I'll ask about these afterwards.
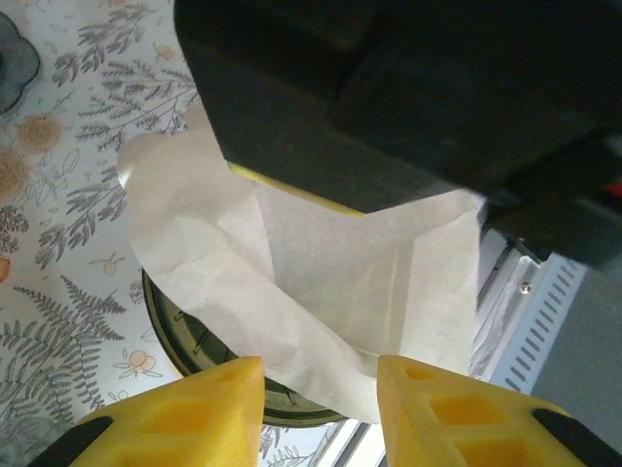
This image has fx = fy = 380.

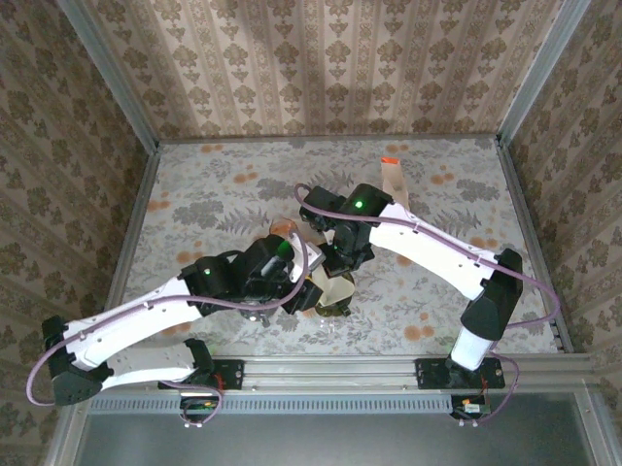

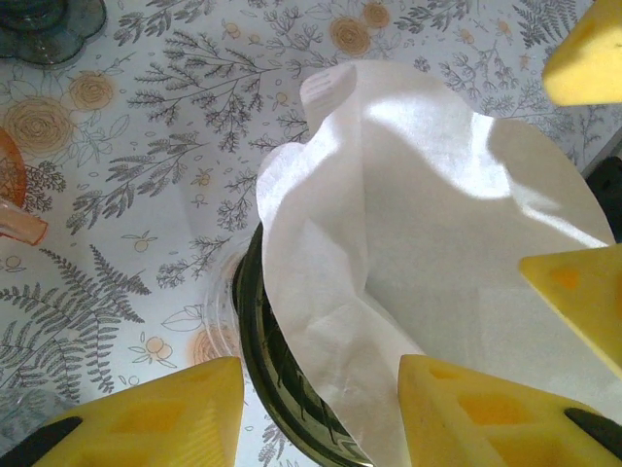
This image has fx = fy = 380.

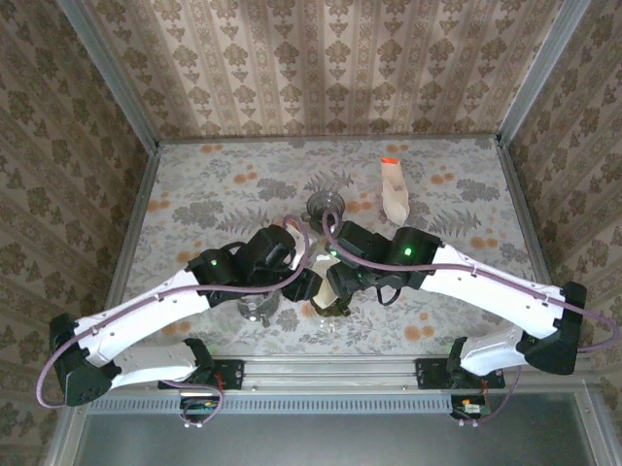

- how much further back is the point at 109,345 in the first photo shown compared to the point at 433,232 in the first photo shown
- 5.4 inches
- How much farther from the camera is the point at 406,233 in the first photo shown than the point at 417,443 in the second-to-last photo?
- 1.7 inches
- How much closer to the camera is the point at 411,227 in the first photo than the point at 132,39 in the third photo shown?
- 6.3 inches
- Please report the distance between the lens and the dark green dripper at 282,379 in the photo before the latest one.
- 4.4 inches
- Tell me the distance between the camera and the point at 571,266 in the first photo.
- 15.0 inches
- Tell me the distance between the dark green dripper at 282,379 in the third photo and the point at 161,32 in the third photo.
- 11.3 inches
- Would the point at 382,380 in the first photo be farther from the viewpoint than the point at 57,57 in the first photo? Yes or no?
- no
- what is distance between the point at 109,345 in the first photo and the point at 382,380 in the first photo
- 9.3 inches
